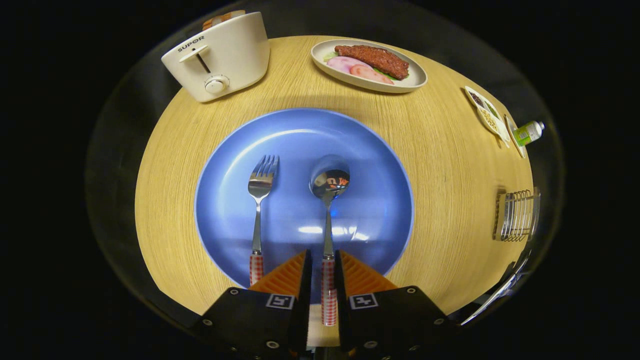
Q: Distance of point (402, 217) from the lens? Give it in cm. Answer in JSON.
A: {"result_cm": 13.2}
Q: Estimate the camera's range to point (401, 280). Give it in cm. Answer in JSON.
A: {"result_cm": 14.6}
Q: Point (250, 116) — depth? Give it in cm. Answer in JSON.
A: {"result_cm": 17.1}
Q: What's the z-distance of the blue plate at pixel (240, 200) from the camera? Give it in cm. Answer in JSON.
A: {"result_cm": 14.8}
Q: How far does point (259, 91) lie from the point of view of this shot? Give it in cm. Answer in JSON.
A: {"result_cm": 17.9}
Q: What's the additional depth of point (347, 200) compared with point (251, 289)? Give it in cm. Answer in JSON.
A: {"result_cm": 7.7}
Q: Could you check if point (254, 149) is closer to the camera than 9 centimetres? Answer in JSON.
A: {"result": false}
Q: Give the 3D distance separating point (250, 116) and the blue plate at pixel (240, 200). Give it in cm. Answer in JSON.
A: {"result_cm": 11.8}
